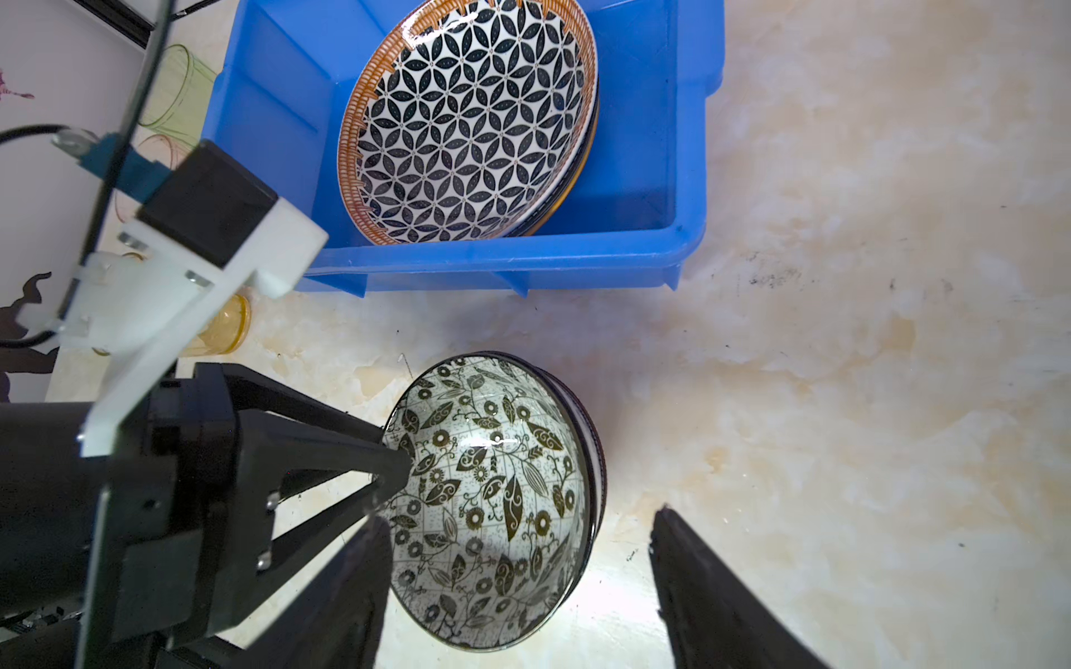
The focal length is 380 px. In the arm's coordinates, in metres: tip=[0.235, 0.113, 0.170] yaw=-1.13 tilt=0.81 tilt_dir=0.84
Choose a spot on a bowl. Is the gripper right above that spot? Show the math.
Bowl: at (496, 512)
Where the gripper would land: (574, 491)
Offset right in the picture ≈ -0.059 m
Offset up in the picture ≈ -0.021 m
Picture right, in the arm's axes = (cos(yaw), sin(yaw)) = (cos(-1.13), sin(-1.13)) = (0.427, -0.904)
Picture up, in the arm's axes = (-sin(yaw), cos(yaw)) = (0.904, 0.427)
Move = offset right × picture right + offset up × picture up = -0.059 × (0.427, -0.904) + (-0.021) × (0.904, 0.427) = (-0.044, 0.044) m
Target = tip + move = (0.235, 0.113) + (-0.044, 0.044) = (0.191, 0.157) m
Length of the move = √((-0.044)² + 0.044²) = 0.062 m
Lined up (within 0.02 m)? 0.062 ≥ 0.02, so no
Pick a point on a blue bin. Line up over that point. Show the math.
Blue bin: at (649, 137)
Where the gripper would land: (574, 491)
Offset right in the picture ≈ 0.043 m
Offset up in the picture ≈ 0.209 m
Picture right, in the arm's axes = (cos(yaw), sin(yaw)) = (cos(-1.13), sin(-1.13)) = (0.427, -0.904)
Picture up, in the arm's axes = (-sin(yaw), cos(yaw)) = (0.904, 0.427)
Move = offset right × picture right + offset up × picture up = 0.043 × (0.427, -0.904) + 0.209 × (0.904, 0.427) = (0.207, 0.050) m
Target = tip + move = (0.235, 0.113) + (0.207, 0.050) = (0.442, 0.163) m
Length of the move = √(0.207² + 0.050²) = 0.213 m
Already lined up (within 0.02 m)? 0.213 ≥ 0.02, so no
